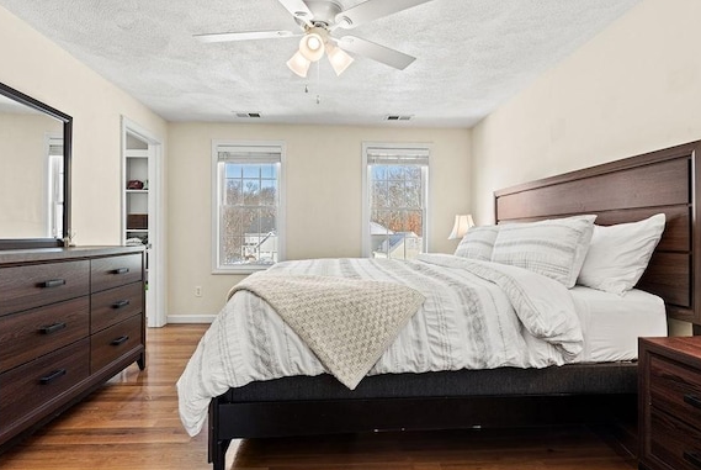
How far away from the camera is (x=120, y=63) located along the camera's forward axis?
10.5 ft

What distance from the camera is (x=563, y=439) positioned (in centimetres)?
214

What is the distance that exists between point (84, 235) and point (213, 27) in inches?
72.5

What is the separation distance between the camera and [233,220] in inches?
200

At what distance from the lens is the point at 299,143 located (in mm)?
5004

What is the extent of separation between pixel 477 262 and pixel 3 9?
3.06 metres

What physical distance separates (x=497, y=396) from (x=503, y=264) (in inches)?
34.1

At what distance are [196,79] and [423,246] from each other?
120 inches

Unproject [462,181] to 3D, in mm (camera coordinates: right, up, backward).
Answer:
(1346, 636, -5134)

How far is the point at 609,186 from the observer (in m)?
2.49

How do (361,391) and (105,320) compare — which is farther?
(105,320)

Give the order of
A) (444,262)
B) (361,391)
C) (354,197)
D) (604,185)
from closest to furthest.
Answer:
(361,391), (604,185), (444,262), (354,197)

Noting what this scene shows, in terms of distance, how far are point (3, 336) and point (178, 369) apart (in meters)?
1.58

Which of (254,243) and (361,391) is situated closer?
(361,391)

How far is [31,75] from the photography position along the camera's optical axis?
8.74 ft

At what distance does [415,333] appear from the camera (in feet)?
5.94

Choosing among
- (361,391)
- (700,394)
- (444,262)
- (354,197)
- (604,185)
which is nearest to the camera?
(700,394)

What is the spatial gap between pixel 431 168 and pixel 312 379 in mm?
3776

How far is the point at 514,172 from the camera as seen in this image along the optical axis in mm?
3931

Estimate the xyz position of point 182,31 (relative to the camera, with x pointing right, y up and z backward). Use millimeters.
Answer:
(-1053, 1277, -2677)

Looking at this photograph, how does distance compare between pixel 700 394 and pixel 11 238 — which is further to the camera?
pixel 11 238

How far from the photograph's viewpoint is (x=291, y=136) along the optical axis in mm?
4999

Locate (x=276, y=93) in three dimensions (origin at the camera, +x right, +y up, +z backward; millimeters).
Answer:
(-672, 1289, -3880)
